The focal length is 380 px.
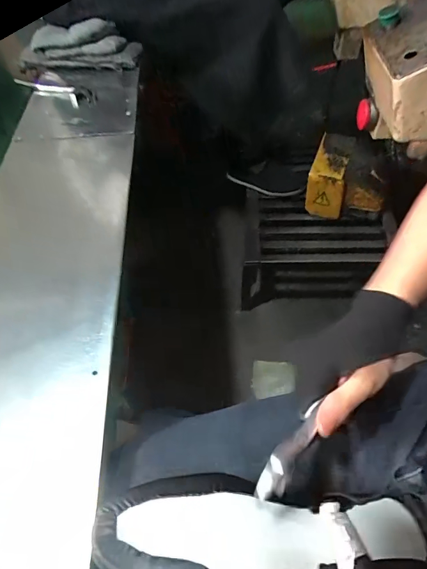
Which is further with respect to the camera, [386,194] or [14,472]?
[386,194]

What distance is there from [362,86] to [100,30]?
0.718m

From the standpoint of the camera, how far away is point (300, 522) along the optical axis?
1.033 ft

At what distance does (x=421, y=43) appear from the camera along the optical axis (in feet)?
2.150

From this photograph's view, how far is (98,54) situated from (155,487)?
0.857 meters

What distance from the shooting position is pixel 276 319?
1.338m

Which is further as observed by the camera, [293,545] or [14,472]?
[14,472]

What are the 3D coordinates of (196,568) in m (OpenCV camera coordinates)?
(-0.012, 0.206, 0.274)

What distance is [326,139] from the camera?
1.173 meters

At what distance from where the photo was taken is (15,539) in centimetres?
34.3

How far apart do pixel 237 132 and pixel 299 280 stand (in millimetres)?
512

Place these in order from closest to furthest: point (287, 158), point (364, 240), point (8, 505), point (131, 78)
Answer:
1. point (8, 505)
2. point (131, 78)
3. point (364, 240)
4. point (287, 158)

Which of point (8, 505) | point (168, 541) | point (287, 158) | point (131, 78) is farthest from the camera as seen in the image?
point (287, 158)

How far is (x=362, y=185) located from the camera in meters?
1.086

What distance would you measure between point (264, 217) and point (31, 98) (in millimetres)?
694

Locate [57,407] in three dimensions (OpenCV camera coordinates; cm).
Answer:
(-16.7, 13.2, 40.5)

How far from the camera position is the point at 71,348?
0.433 m

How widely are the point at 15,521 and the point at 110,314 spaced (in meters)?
0.220

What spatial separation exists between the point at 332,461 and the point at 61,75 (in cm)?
91.0

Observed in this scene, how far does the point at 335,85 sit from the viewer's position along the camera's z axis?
1046 millimetres

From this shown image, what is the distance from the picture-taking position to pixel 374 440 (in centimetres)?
38.2

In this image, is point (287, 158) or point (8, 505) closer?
point (8, 505)

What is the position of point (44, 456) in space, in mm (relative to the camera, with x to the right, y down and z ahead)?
(-172, 175, 384)
